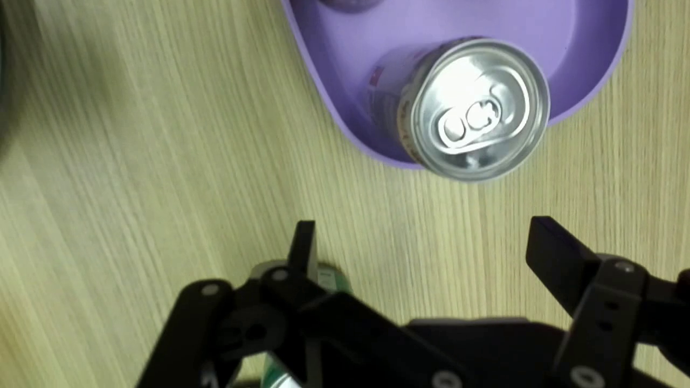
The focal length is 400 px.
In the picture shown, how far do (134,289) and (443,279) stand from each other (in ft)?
0.719

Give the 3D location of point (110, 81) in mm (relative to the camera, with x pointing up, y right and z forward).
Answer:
(66, -138, 230)

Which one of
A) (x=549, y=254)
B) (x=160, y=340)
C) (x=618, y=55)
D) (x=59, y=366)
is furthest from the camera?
(x=59, y=366)

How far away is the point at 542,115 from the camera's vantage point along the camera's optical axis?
5.85 inches

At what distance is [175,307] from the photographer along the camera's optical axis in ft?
0.336

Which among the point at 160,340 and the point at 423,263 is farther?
the point at 423,263

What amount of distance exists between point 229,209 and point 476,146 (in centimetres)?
17.0

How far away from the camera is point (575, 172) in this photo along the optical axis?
282 mm

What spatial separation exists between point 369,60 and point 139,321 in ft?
0.778

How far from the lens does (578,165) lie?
0.921 feet

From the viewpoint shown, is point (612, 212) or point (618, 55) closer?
point (618, 55)

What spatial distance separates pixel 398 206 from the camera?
0.897 ft

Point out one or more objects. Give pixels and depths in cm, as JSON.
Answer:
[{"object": "green can", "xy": [332, 279], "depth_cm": 26.8}]

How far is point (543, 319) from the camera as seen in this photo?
0.317 m

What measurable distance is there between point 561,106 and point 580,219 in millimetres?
95

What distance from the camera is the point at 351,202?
0.882ft

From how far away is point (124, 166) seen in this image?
0.245m

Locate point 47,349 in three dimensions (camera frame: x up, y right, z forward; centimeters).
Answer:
(-10.8, -21.0, 27.6)
